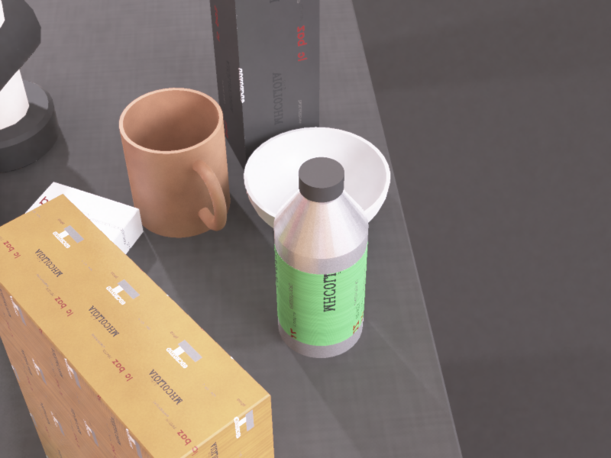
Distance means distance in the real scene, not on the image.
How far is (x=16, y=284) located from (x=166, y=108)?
0.35 m

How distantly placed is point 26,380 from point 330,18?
594mm

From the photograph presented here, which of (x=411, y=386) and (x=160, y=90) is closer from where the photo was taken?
(x=411, y=386)

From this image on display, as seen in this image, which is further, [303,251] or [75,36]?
[75,36]

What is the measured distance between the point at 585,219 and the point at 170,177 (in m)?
1.12

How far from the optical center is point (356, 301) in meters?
0.68

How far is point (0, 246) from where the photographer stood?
1.610ft

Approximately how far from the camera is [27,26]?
81.6 cm

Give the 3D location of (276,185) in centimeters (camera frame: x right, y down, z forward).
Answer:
(-2.5, -3.7, 82.1)

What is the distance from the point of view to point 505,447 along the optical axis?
53.98 inches

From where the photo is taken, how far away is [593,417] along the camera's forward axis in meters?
1.41

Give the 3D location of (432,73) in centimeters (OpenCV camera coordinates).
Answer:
(26.7, -32.6, 199.6)

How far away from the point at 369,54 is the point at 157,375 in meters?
1.68

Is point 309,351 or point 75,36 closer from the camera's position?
point 309,351

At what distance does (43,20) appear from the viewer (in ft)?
3.36

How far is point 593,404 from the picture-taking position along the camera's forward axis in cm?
142.1

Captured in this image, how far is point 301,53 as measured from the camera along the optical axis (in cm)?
77.7

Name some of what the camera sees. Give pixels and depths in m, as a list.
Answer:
- bottle [321,262]: 0.633 m
